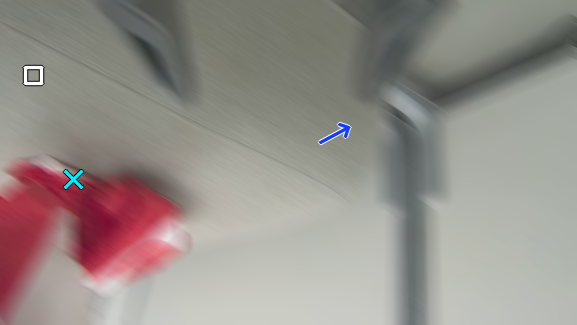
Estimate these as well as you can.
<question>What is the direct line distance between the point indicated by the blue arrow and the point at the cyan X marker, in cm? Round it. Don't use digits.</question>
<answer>twenty-nine centimetres</answer>
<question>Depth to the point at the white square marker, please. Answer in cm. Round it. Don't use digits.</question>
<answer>thirty-one centimetres</answer>
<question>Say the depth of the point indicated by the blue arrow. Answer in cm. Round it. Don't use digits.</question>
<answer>forty-seven centimetres</answer>
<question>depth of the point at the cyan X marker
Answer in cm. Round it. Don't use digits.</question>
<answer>forty-two centimetres</answer>
